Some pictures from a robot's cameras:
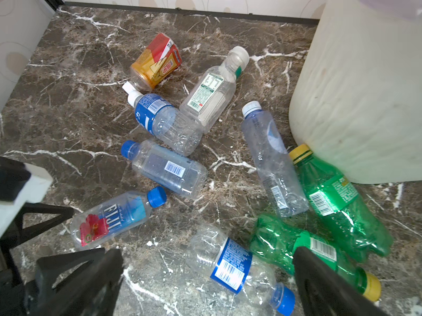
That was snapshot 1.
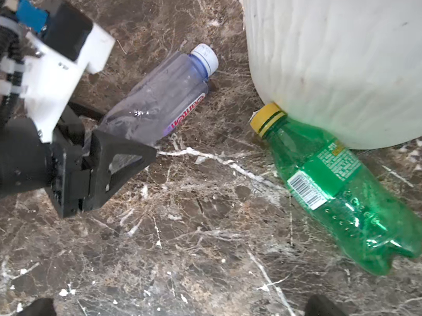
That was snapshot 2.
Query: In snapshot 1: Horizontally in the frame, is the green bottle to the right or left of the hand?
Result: right
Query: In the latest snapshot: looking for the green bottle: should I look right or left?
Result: right
